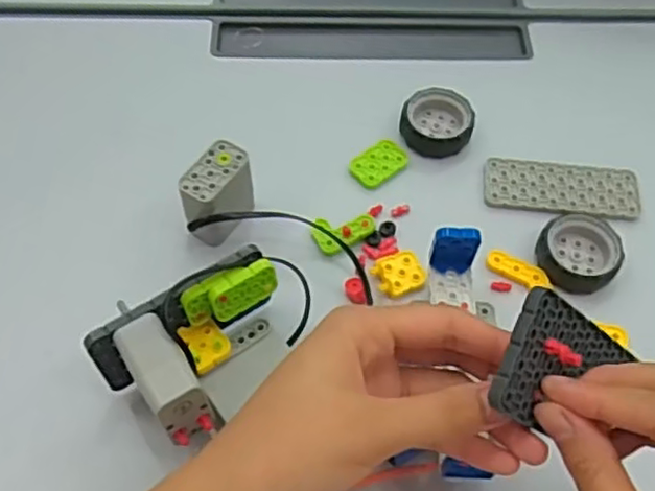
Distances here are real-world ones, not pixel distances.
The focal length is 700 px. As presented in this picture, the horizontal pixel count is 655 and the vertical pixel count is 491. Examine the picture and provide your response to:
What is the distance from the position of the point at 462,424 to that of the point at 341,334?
0.06 metres

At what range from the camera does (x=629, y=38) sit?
540mm

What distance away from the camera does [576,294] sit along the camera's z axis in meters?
0.43

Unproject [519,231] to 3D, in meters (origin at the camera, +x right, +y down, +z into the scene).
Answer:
(0.123, -0.009, 0.452)

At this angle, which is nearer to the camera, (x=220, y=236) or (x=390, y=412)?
(x=390, y=412)

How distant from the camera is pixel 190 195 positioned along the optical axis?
1.328 ft

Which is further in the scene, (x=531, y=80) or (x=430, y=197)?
(x=531, y=80)

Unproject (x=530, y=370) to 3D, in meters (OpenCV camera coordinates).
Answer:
(0.077, 0.048, 0.269)

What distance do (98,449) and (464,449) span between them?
200mm

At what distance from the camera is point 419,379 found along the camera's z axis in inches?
12.15

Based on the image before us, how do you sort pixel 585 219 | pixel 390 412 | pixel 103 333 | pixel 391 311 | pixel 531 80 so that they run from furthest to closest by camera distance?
pixel 531 80
pixel 585 219
pixel 103 333
pixel 391 311
pixel 390 412

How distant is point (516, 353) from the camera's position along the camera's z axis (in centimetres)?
26.3

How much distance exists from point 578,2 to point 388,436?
44.6 centimetres

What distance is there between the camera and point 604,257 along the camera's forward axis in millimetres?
435

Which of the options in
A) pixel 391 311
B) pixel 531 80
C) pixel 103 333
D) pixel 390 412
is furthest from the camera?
pixel 531 80

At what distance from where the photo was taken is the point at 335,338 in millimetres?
279

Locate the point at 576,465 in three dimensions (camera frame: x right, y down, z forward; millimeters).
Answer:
(92, 82, 261)

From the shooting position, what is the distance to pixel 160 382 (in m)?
0.33

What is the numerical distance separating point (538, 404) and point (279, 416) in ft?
0.33

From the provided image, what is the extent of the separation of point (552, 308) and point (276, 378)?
0.11 m

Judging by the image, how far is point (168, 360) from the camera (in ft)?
1.10

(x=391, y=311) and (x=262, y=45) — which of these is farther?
(x=262, y=45)

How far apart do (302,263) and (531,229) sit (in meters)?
0.15
